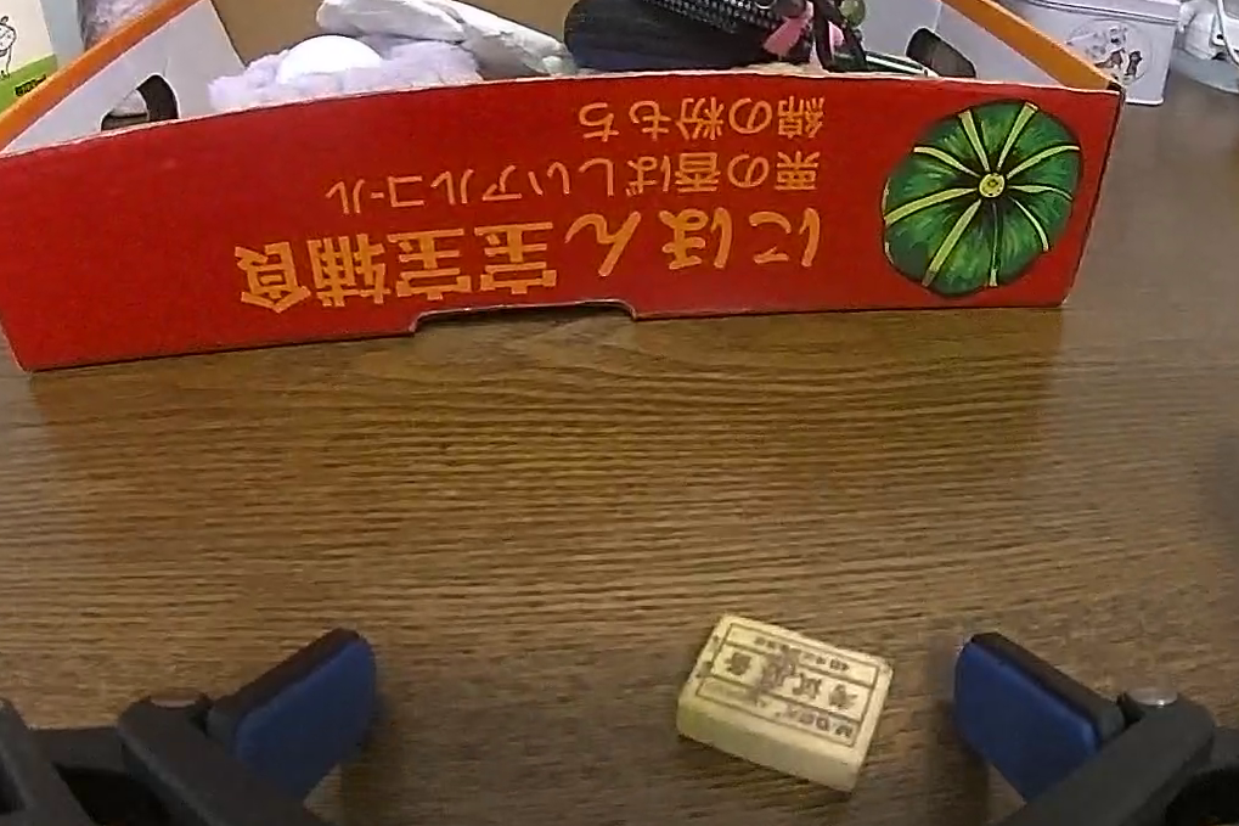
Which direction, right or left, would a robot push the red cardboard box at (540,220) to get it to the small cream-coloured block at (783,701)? Right.
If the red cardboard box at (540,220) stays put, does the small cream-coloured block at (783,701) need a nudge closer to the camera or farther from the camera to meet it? Farther.
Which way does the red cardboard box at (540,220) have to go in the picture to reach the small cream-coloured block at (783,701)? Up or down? Down.
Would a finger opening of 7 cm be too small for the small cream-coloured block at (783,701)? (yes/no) No.
